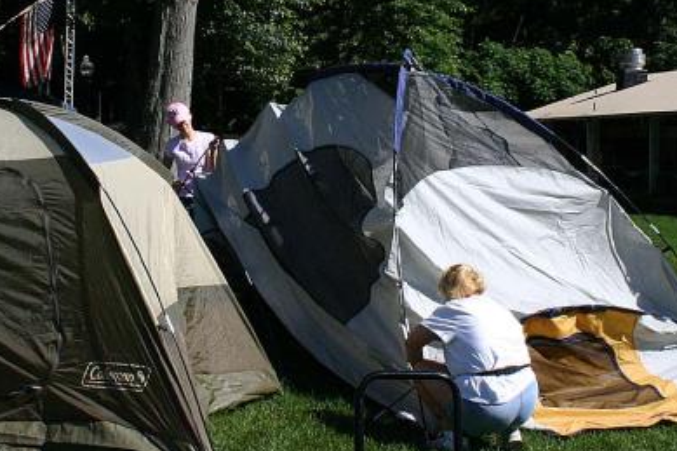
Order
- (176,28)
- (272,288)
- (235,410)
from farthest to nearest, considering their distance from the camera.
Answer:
(176,28) → (272,288) → (235,410)

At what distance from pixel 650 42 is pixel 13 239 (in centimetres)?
3449

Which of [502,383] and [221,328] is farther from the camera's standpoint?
[221,328]

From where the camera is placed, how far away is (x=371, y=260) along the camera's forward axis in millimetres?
6254

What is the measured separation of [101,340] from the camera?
4960 millimetres

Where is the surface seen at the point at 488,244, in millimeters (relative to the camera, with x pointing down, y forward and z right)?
(122, 6534, 980)

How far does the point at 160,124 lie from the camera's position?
10.9 m

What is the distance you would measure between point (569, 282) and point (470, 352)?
5.98ft

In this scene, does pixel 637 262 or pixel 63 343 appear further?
pixel 637 262

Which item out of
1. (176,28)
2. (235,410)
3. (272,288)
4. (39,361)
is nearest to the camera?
(39,361)

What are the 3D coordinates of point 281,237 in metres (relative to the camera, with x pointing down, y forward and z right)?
(0.08, 7.13, -0.41)

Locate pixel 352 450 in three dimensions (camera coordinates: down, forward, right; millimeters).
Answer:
(1185, 5367, 75)

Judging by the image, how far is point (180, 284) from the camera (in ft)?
19.8

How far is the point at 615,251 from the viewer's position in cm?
695

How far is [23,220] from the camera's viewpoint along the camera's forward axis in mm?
5152

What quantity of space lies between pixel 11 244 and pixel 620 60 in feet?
86.1

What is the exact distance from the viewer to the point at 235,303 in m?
6.18

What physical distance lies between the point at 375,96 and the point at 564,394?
7.73 ft

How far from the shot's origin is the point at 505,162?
6841mm

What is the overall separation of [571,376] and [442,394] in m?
1.32

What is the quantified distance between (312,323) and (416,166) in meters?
1.27

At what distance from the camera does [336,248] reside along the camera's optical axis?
660 cm

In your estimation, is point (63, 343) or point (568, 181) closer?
point (63, 343)
